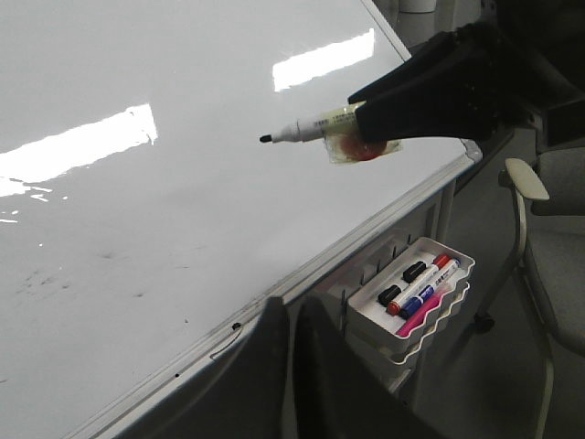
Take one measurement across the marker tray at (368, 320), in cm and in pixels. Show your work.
Actual span ≈ 9.6 cm
Edge pixels: (386, 267), (433, 323)
Apparent span = √((433 - 386)² + (323 - 267)²) = 73 px
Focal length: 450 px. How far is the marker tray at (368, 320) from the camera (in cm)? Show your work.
Depth = focal length · actual span / apparent span = 450 · 9.6 / 73 = 59.2 cm
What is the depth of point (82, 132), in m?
0.332
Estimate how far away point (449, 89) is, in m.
0.246
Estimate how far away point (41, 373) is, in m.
0.263
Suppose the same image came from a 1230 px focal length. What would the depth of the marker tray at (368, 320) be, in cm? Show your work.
Depth = focal length · actual span / apparent span = 1230 · 9.6 / 73 = 161.8 cm
